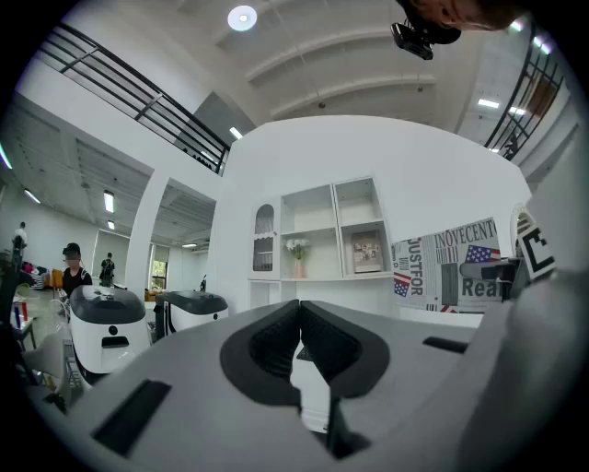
For the point at (185, 233) and the point at (317, 289), which is farther from the camera? Reply in plain English.

The point at (185, 233) is more distant.

how far away is the point at (251, 184) from the camera in this shot
No need to be exact. Reply in plain English.

About 1.6 metres from the camera.

Can you tell me whether the point at (188, 301) or the point at (247, 112) is closer to the camera? Reply in plain English.

Looks like the point at (188, 301).

Does the point at (235, 229) or the point at (323, 265) sit farther from the camera? Reply in plain English.

Looks like the point at (235, 229).

What's the distance between the point at (251, 184) and the point at (185, 233)? No need to be exact. Reply in plain English.

Approximately 3.7 metres.

